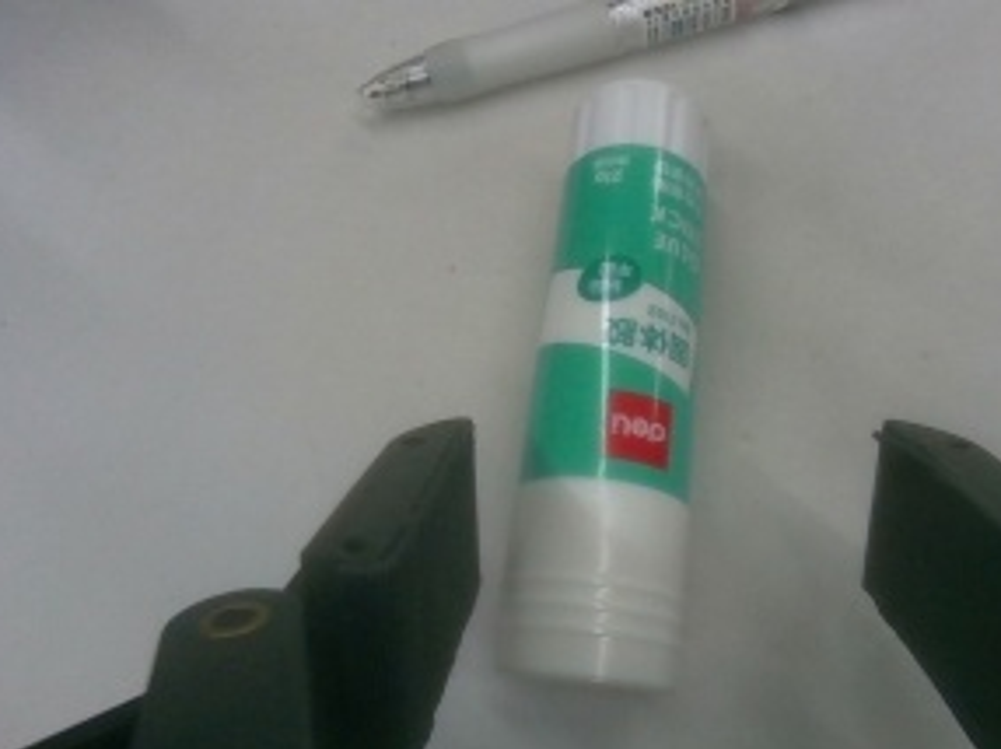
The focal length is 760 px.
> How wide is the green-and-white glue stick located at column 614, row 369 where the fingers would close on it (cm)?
2.2 cm
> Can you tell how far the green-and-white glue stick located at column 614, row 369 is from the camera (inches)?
4.2 in
